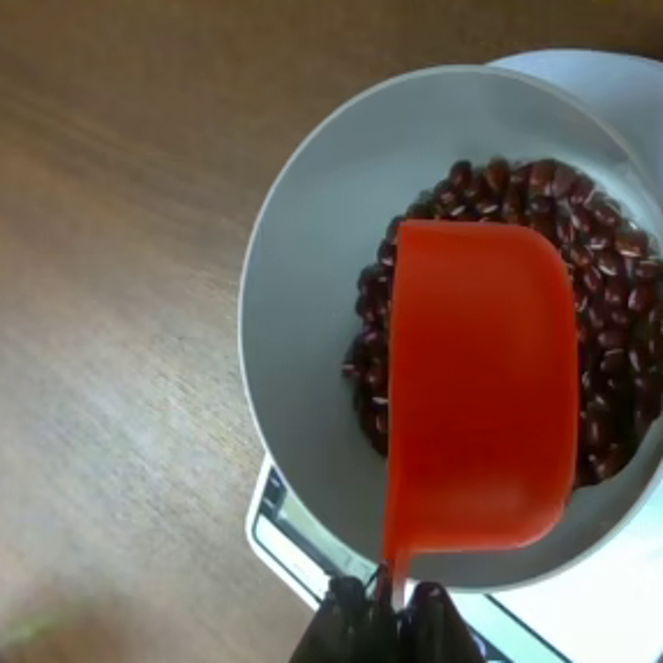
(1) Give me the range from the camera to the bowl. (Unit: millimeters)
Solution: About 185 mm.
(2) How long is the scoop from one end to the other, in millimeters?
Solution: Maybe 57 mm.
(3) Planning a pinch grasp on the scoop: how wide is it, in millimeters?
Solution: Maybe 31 mm.
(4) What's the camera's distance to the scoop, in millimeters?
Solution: 124 mm.
